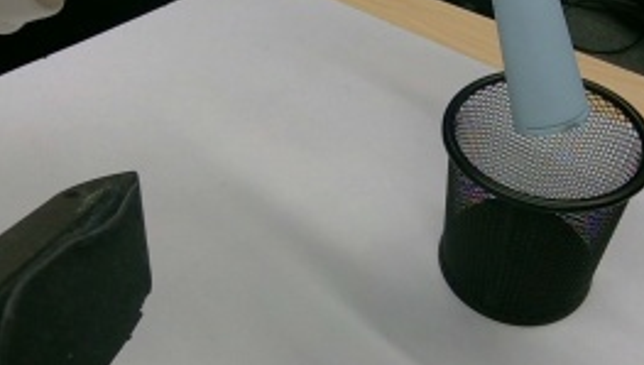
### So how far away from us is pixel (561, 324) in this picture?
around 0.267 m

### Which is the more faraway one, pixel (512, 278) or pixel (402, 89)?
pixel (402, 89)

### Along the viewing direction, how far away is pixel (632, 219)?
around 0.306 m

### I'd like the distance from the camera to pixel (530, 89).
around 0.194 m

